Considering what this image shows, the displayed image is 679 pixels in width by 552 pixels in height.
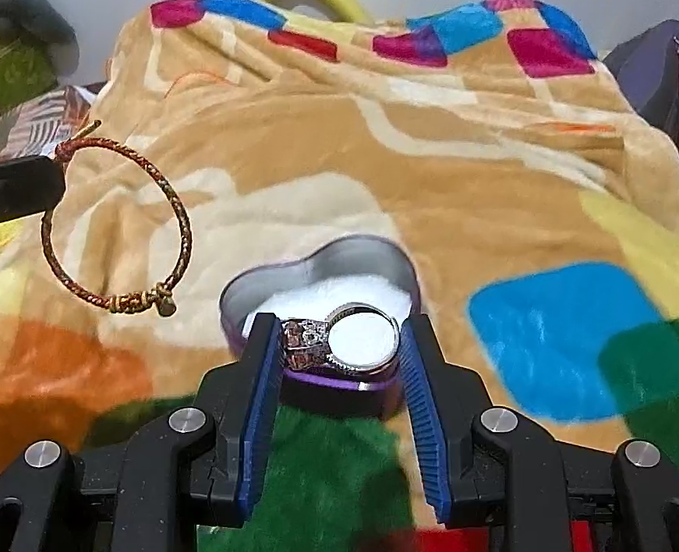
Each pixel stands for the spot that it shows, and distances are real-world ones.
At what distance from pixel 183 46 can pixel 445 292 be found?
0.565 metres

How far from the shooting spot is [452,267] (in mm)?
278

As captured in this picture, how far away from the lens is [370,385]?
0.200 metres

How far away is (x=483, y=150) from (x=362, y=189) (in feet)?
0.348

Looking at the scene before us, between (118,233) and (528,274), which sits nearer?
(528,274)

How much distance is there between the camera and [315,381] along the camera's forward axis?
20.4 cm

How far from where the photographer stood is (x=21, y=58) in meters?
1.365

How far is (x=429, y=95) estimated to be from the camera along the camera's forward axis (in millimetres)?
581

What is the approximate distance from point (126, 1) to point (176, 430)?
174.5 cm

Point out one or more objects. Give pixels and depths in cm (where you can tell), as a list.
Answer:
- silver ring (343,341)
- red-gold bracelet (117,226)
- heart-shaped tin (323,288): 25.9 cm
- blanket (429,164): 34.4 cm

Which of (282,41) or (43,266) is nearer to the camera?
(43,266)

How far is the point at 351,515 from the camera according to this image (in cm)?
18.0

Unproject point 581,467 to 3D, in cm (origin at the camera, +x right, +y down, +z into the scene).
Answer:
(4.1, 3.4, 7.1)

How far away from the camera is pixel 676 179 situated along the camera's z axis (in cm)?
40.4

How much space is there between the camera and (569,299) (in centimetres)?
24.4

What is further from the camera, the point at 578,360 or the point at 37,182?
the point at 578,360

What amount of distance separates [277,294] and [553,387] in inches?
5.87

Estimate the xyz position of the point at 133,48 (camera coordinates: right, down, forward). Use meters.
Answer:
(-0.331, -0.354, 0.657)
